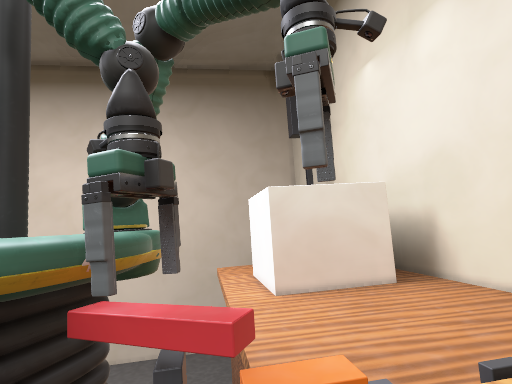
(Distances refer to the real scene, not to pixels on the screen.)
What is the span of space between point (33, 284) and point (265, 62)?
317.6 centimetres

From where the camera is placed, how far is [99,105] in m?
2.97

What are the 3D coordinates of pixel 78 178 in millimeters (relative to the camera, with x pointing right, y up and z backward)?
(-1669, 127, -2861)

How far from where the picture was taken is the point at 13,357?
392 mm

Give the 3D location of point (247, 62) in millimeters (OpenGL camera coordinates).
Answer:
(-87, 1331, -3126)

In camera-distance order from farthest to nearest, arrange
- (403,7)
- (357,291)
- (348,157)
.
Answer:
(348,157) > (403,7) > (357,291)

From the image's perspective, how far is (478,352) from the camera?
0.59 m

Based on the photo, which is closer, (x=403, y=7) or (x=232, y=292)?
(x=232, y=292)

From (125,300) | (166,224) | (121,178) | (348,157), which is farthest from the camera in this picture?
(125,300)

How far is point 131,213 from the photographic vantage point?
657 mm

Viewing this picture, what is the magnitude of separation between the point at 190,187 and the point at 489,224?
2457 mm

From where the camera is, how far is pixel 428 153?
1322 millimetres

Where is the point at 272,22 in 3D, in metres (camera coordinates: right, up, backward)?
(0.137, 1.411, -2.533)

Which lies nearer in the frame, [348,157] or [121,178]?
[121,178]

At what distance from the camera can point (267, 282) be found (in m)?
1.29

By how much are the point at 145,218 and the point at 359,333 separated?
0.57 metres

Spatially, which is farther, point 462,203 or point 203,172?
point 203,172

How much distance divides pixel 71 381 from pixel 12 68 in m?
0.49

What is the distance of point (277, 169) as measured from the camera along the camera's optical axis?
3199 millimetres

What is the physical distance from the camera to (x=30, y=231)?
273.9 centimetres

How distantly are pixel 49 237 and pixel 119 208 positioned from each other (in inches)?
10.42

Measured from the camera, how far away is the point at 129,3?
222.0cm

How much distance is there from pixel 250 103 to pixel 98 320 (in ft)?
10.19
